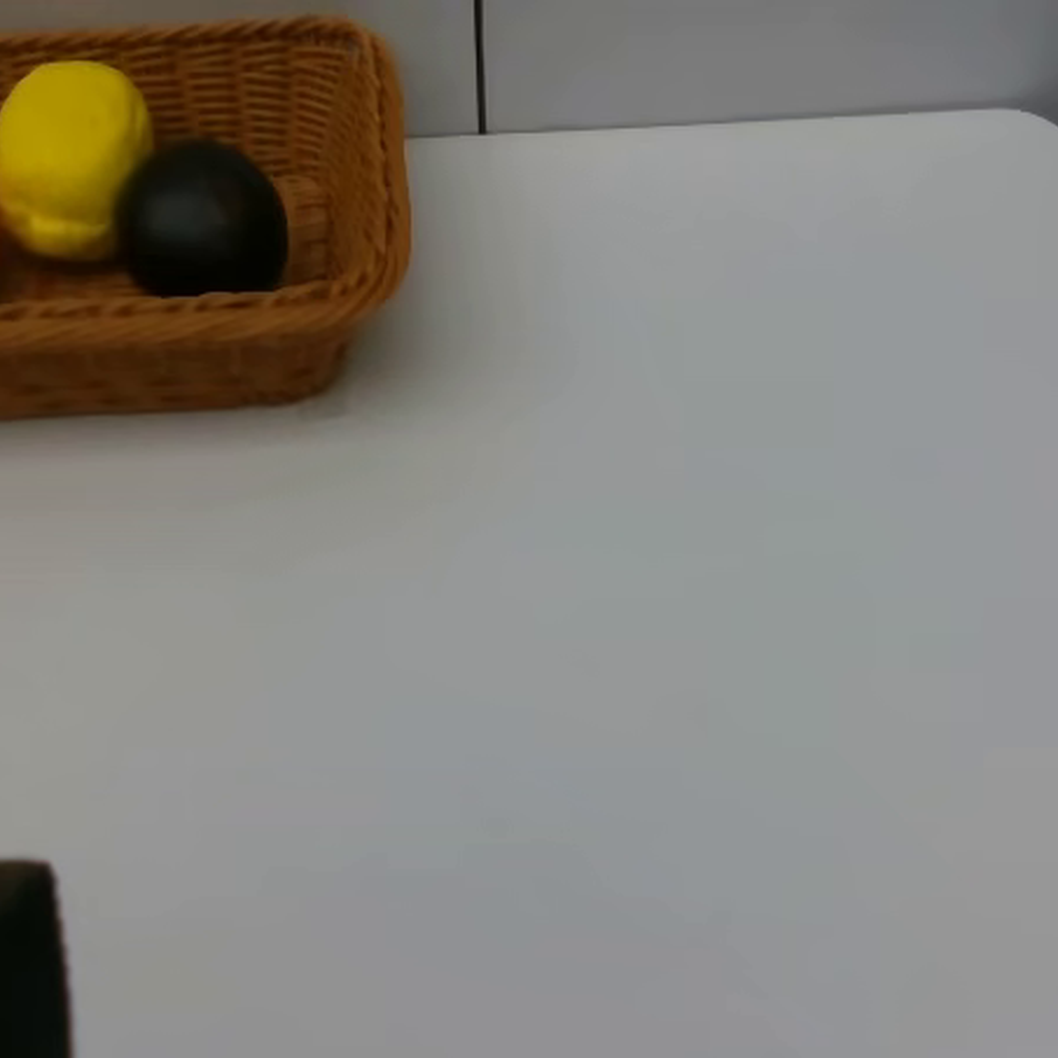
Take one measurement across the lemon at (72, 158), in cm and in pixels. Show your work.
Physical size ≈ 7.7 cm
Edge pixels: (72, 61), (72, 258)
Size in pixels = 258 - 61 = 197 px
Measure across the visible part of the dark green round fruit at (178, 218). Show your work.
Physical size ≈ 6.1 cm
Edge pixels: (117, 218), (286, 218)
Size in pixels = 286 - 117 = 169 px
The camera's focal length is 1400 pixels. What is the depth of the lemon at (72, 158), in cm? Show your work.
Distance from the camera = focal length · physical size / size in pixels = 1400 · 7.7 / 197 = 54.7 cm
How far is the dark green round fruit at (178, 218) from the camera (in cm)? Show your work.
Distance from the camera = focal length · physical size / size in pixels = 1400 · 6.1 / 169 = 50.5 cm
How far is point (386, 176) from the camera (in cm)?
51.5
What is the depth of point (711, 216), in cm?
61.3
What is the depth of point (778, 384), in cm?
54.0
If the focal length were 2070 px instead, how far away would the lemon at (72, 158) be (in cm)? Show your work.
Distance from the camera = focal length · physical size / size in pixels = 2070 · 7.7 / 197 = 80.9 cm
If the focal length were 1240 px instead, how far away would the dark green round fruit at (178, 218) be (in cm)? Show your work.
Distance from the camera = focal length · physical size / size in pixels = 1240 · 6.1 / 169 = 44.8 cm
